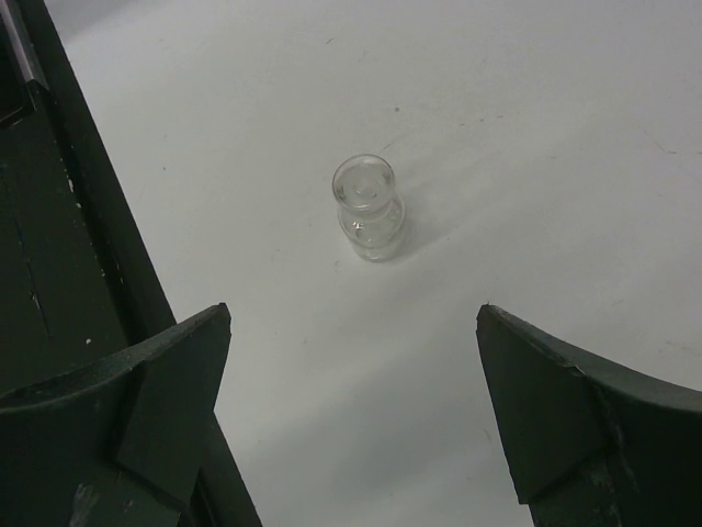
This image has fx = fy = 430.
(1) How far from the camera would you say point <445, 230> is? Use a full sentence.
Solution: Along the camera's viewing axis, point <445, 230> is 33.2 centimeters out.
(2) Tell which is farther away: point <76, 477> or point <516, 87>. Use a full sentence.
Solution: Between point <76, 477> and point <516, 87>, the one lying at greater depth is point <516, 87>.
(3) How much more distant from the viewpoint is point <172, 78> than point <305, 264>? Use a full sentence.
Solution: The additional distance from the camera to point <172, 78>, beyond point <305, 264>, is 8.2 centimeters.
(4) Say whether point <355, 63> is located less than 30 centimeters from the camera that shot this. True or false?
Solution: False.
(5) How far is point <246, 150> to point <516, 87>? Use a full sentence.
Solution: The straight-line distance between point <246, 150> and point <516, 87> is 23.9 centimeters.
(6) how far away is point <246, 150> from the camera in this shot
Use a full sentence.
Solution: The depth of point <246, 150> is 38.4 centimeters.
